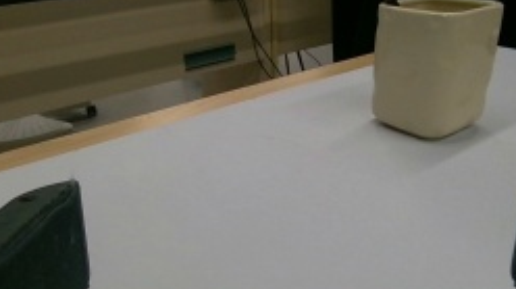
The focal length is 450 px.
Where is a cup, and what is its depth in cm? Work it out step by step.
Pixel: (437, 32)
Opposite edges: (375, 59), (489, 72)
Size in pixels = √((489 − 375)² + (72 − 59)²) = 115 px
Real size ≈ 9.5 cm
Depth = focal length × real size / size in pixels = 450 × 9.5 / 115 = 37.2 cm
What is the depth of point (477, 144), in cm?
38.4
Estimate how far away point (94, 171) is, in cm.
37.7
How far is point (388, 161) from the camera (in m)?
0.37
